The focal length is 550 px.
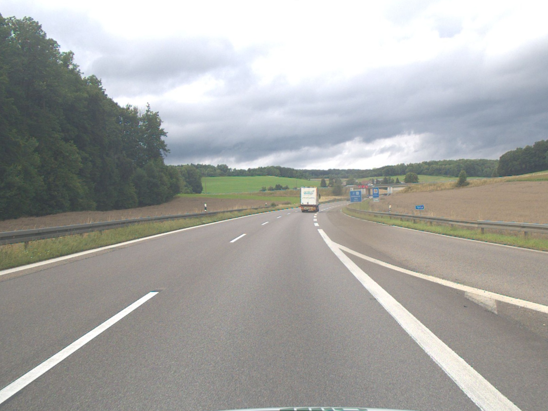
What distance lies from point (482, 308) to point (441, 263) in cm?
620

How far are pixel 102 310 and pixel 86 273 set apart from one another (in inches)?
177

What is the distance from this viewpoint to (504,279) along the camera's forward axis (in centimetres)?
1116

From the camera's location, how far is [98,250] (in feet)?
57.6

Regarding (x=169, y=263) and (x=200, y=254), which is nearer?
(x=169, y=263)

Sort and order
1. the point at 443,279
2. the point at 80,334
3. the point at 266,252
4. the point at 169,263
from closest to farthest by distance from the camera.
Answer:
the point at 80,334 → the point at 443,279 → the point at 169,263 → the point at 266,252

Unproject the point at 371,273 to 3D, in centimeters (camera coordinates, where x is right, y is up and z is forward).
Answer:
(220, -145, 1241)

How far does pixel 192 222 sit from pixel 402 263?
2347 centimetres

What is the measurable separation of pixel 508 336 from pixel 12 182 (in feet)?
272

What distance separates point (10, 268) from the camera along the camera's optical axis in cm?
1303

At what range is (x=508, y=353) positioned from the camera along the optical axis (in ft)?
18.7

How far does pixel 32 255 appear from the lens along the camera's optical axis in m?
14.4

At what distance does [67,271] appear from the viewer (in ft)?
40.2

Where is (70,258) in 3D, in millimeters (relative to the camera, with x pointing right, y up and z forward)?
(-5556, -1385, 15345)

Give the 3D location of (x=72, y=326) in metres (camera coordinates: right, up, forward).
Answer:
(-2.49, -1.43, 6.96)

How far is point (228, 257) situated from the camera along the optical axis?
15.8 m

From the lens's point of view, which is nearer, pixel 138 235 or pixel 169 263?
pixel 169 263

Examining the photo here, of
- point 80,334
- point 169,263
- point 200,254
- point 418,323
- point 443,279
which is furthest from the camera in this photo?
point 200,254

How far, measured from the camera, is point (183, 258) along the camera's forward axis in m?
15.3

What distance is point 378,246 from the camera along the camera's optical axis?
19908mm

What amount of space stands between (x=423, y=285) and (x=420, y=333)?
13.5ft

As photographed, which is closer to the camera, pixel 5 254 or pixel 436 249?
pixel 5 254

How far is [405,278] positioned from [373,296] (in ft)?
8.83
